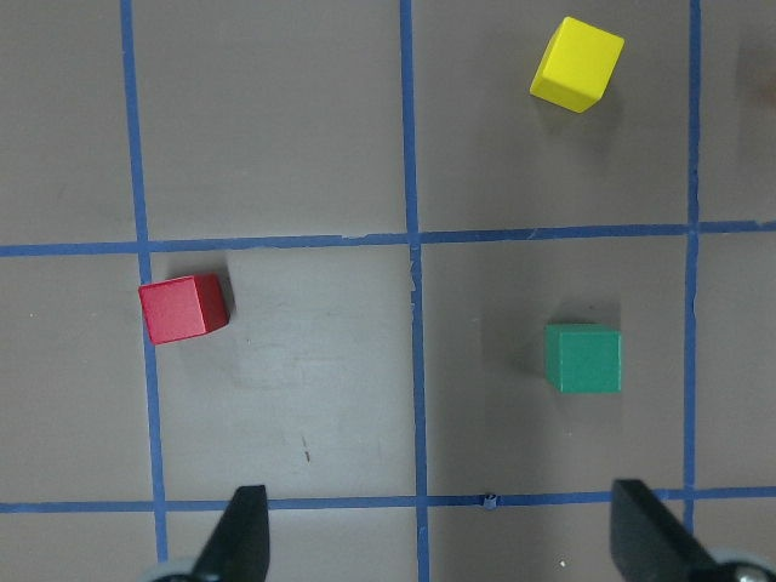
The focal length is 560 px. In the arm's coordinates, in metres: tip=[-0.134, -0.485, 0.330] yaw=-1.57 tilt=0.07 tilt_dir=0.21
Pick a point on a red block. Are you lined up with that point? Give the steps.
Red block: at (184, 308)
Where the gripper would land: (414, 340)
Offset right in the image ≈ -0.184 m
Offset up in the image ≈ 0.036 m
Image right, in the arm's axes = (cos(yaw), sin(yaw)) = (cos(-1.57), sin(-1.57)) = (0.001, -1.000)
Image up, in the arm's axes = (-sin(yaw), cos(yaw)) = (1.000, 0.001)
Move = offset right × image right + offset up × image up = -0.184 × (0.001, -1.000) + 0.036 × (1.000, 0.001) = (0.036, 0.184) m
Target = tip + move = (-0.134, -0.485) + (0.036, 0.184) = (-0.098, -0.301) m
Length of the move = √(0.036² + 0.184²) = 0.187 m
Lined up (within 0.02 m)? 0.187 ≥ 0.02, so no
